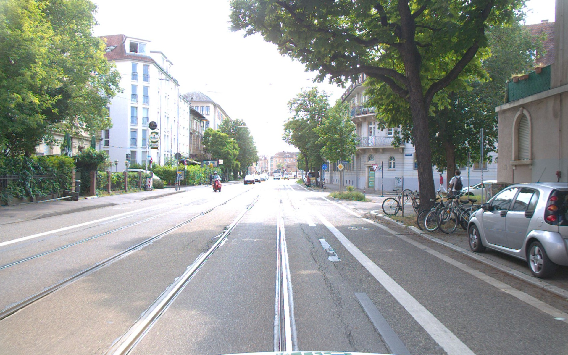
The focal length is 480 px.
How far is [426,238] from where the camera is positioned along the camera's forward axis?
1250cm

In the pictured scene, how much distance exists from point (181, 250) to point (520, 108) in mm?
14278

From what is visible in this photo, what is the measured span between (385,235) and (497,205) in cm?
383

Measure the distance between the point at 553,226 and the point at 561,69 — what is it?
10098 mm

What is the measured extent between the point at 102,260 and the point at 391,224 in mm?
10102

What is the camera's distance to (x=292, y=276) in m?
7.39

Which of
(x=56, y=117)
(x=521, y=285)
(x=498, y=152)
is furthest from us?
(x=56, y=117)

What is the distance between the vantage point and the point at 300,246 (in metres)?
10.4

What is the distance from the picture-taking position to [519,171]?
18143 millimetres

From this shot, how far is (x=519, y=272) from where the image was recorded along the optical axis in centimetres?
804

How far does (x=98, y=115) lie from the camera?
25.1 meters

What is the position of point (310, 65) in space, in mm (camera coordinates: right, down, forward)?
(851, -4040, 18521)

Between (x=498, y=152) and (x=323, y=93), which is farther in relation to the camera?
(x=323, y=93)

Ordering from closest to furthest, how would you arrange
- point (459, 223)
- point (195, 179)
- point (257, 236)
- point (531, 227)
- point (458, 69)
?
point (531, 227)
point (257, 236)
point (459, 223)
point (458, 69)
point (195, 179)

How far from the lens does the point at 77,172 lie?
2834cm

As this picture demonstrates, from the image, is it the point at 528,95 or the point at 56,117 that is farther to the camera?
the point at 56,117

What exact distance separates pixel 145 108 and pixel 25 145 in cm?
4396

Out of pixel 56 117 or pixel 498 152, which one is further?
pixel 56 117

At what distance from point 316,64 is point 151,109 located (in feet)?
158

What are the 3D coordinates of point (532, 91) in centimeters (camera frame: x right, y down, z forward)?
(890, -290, 1743)

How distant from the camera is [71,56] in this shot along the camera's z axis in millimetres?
21317

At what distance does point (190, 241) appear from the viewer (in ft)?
35.6

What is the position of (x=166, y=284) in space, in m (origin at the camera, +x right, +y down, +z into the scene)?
(-1.70, 1.47, 6.68)
